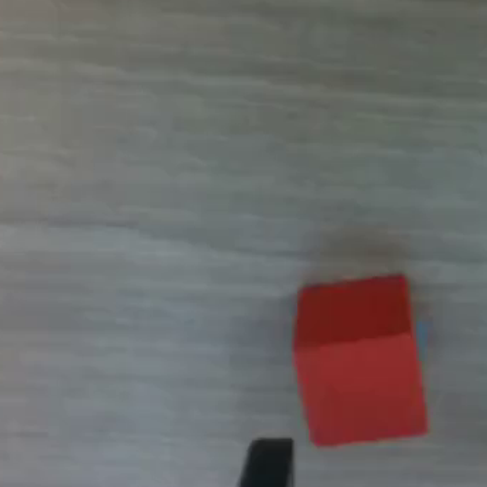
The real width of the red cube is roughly 2.5 cm.
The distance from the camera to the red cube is 17.6 cm.
